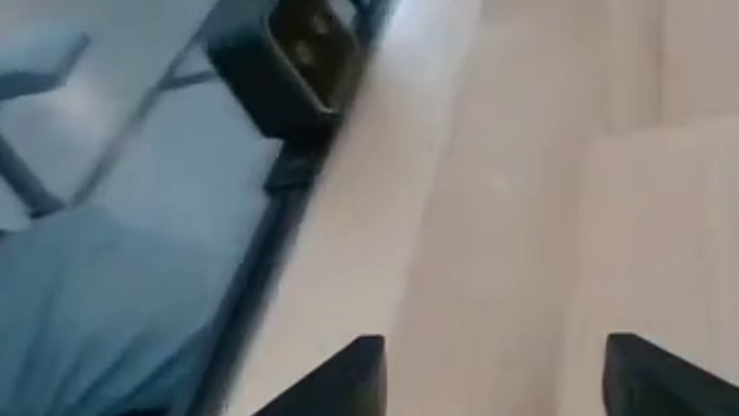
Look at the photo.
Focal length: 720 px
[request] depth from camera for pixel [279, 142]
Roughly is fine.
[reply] 261 mm
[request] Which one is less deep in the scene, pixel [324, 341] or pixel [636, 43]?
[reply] pixel [324, 341]
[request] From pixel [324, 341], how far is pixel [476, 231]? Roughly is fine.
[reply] 52 mm
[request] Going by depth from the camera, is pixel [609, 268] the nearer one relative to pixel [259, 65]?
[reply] yes
